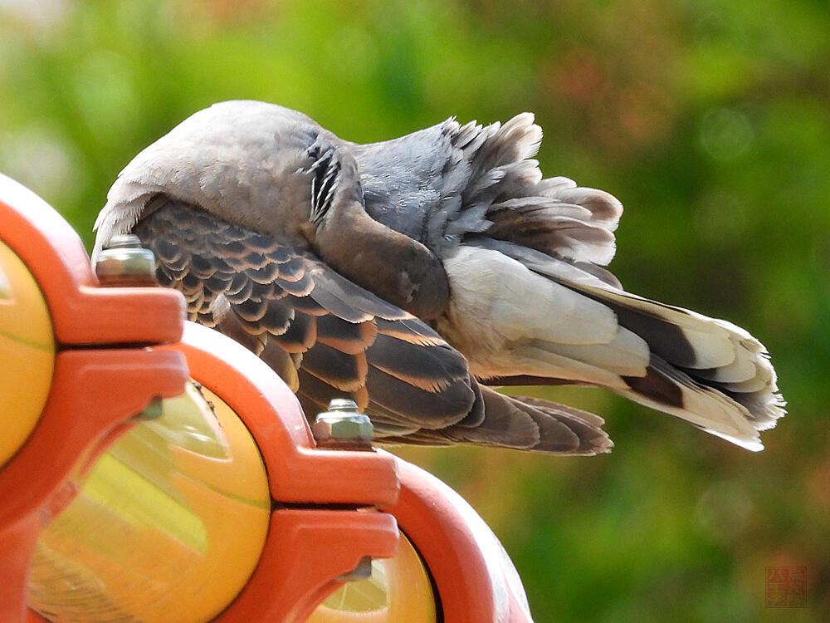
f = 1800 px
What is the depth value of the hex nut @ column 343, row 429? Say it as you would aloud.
thirty-one inches
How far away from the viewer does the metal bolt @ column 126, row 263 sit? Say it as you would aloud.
twenty-eight inches
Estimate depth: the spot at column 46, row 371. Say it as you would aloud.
twenty-seven inches
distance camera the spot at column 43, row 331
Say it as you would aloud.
twenty-seven inches
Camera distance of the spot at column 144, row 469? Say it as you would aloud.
twenty-nine inches
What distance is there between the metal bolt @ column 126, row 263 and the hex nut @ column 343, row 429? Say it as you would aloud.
five inches
